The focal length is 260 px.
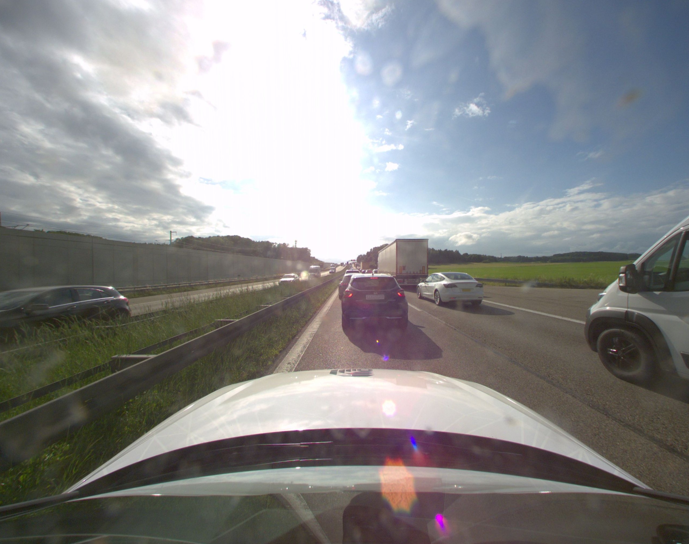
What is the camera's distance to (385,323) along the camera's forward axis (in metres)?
7.04

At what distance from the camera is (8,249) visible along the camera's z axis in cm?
1931

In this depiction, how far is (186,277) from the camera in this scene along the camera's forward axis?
39830 millimetres

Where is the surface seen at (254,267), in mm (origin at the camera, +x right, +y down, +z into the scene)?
(-22995, -1095, 67740)

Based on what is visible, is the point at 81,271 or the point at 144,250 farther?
the point at 144,250

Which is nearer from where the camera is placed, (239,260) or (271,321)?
(271,321)

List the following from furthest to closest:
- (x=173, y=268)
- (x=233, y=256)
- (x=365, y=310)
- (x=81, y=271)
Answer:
(x=233, y=256) → (x=173, y=268) → (x=81, y=271) → (x=365, y=310)

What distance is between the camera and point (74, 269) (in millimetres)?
23807

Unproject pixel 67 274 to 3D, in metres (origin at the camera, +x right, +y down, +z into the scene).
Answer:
(-24.25, 0.25, 23.27)

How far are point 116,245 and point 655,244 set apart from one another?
37592 mm

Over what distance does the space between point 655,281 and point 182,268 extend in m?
45.1

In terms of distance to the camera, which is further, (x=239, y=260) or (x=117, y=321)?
(x=239, y=260)

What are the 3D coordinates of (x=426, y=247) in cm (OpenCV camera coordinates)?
(664, -198, 2084)

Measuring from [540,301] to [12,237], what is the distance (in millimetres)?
34437

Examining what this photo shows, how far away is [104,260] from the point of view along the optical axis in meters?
26.6

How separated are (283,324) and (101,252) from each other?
3051 centimetres

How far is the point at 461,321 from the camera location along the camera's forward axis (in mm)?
7653

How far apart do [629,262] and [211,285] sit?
38698 millimetres

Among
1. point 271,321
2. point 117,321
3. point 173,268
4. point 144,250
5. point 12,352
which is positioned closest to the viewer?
point 12,352

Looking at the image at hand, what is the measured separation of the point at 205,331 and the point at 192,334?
1.77ft

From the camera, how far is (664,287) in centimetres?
304

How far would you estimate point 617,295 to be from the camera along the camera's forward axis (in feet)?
11.8

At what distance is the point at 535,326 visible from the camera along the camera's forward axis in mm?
6742
